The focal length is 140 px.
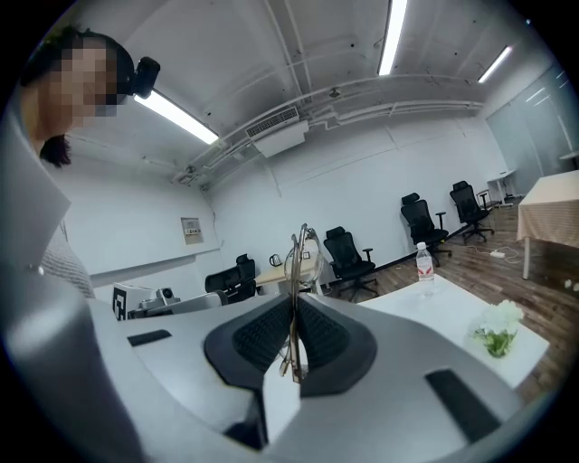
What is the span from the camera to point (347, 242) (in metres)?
2.14

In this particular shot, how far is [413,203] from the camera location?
6.228 ft

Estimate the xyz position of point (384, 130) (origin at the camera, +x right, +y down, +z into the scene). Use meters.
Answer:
(1.860, -1.973, 2.116)

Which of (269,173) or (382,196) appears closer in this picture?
(382,196)

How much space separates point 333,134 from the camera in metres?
2.38

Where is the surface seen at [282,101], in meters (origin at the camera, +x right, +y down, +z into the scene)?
(-0.187, -2.226, 1.895)

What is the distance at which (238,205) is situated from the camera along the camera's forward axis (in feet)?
9.26

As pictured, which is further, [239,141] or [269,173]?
[269,173]

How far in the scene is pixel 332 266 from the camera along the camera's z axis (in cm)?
186.7

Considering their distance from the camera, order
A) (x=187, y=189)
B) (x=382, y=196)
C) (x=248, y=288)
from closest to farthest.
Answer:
(x=248, y=288)
(x=382, y=196)
(x=187, y=189)

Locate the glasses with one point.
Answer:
[299,257]

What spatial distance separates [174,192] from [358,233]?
11.828 feet

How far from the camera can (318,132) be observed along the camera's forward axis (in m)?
2.45

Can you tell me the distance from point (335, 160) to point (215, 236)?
3.03 meters

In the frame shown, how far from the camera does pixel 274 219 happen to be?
263.1 centimetres

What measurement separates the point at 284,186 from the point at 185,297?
2.69m

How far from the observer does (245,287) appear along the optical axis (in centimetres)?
107.5

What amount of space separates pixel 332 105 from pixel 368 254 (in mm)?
2544
